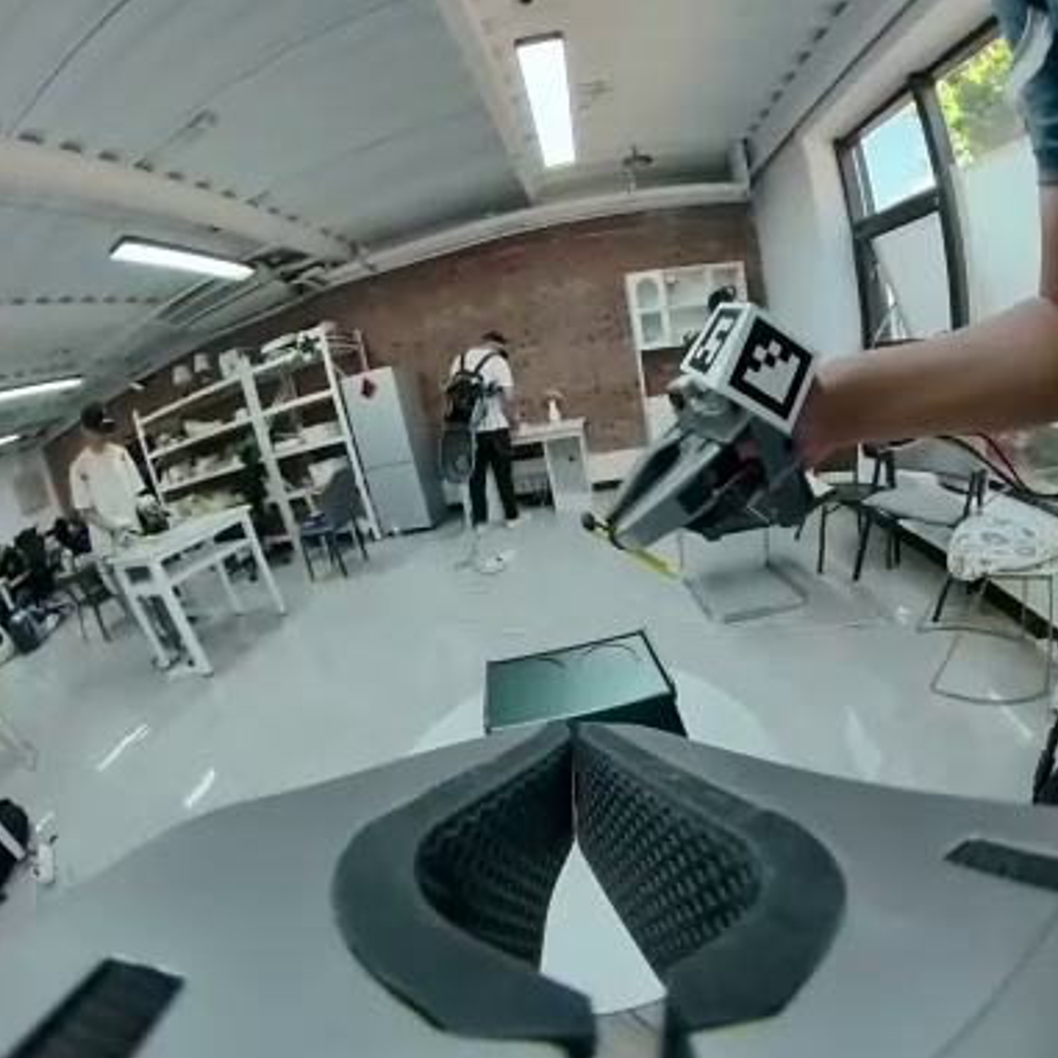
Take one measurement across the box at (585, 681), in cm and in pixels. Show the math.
Real span ≈ 26.8 cm
Endpoints: (487, 680), (673, 683)
Span in the image = √((673 - 487)² + (683 - 680)²) = 186 px
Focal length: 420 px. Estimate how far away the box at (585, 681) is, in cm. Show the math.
Distance = focal length · real span / span in the image = 420 · 26.8 / 186 = 60.5 cm
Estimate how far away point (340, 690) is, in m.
1.859
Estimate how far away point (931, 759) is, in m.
1.022
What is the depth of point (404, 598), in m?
2.738
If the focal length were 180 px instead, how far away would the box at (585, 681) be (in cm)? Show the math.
Distance = focal length · real span / span in the image = 180 · 26.8 / 186 = 25.9 cm
